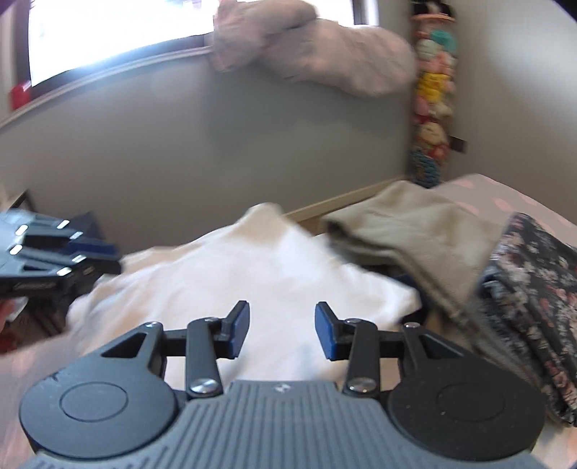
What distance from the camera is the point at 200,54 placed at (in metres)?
0.784

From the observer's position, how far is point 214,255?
29.3 cm

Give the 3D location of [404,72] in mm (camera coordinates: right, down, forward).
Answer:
(591, -846, 1031)

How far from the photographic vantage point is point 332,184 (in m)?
1.410

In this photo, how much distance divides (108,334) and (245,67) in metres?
1.033

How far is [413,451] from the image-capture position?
3.6 cm

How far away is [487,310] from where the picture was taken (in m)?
0.218

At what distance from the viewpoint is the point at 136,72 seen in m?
0.716

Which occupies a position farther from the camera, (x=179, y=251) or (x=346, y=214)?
(x=346, y=214)

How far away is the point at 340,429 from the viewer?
1.73 inches

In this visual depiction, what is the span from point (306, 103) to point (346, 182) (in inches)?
20.52

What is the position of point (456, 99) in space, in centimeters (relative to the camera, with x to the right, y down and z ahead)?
(104.0, -87.9, 121.2)

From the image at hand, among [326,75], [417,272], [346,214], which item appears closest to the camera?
[417,272]

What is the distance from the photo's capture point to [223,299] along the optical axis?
241 millimetres

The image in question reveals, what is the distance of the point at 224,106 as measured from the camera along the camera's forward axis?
0.942 metres

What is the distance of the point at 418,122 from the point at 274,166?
945 millimetres

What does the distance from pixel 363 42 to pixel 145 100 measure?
951 millimetres

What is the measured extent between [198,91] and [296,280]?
0.919 metres

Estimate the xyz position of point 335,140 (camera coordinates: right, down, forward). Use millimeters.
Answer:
(260, -527, 1268)

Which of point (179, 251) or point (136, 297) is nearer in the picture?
point (136, 297)

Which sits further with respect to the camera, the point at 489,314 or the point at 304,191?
the point at 304,191

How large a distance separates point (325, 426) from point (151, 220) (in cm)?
116.1

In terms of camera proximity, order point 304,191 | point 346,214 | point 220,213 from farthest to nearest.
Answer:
point 304,191 > point 220,213 > point 346,214
